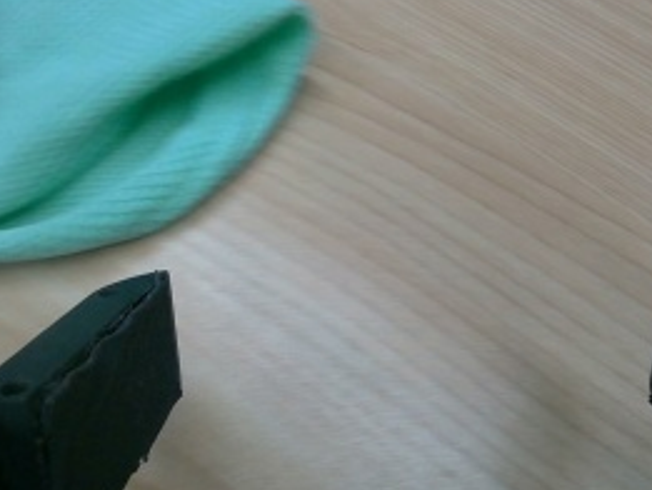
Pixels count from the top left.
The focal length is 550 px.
Q: What distance separates the surface at x=8, y=236 from the camera? Use a full sentence.
A: The estimated depth of the surface at x=8, y=236 from the camera is 12.4 centimetres.
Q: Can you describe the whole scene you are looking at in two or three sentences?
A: I see a light wood-grain surface filling most of the view, with a mint-green textured cloth partly in frame at the upper left. One of my black gripper fingers is at the lower left, and a tiny dark bit shows at the right edge. The rest of the surface is clear.
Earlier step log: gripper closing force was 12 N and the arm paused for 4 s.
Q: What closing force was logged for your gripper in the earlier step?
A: It was 12 N.
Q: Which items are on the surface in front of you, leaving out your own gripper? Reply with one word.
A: Cloth
Q: Depth of the surface at x=183, y=3 from the viewer? Use a full sentence.
A: The camera sees the surface at x=183, y=3 at a depth of 14.9 centimetres.
Q: If you stretched a string from the cloth @ x=93, y=123 straight to the surface at x=625, y=78, how long would it be? Use a full sentence.
A: The direct distance between the cloth @ x=93, y=123 and the surface at x=625, y=78 works out to 15.1 centimetres.
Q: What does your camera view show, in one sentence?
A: A folded green cloth lies on a pale wood-grain surface, with a black gripper finger showing at the lower left.
Q: Which one's nearer, the cloth @ x=93, y=123 or the surface at x=543, y=88? Use a full sentence.
A: Between the cloth @ x=93, y=123 and the surface at x=543, y=88, the one closer to the camera is the cloth @ x=93, y=123.
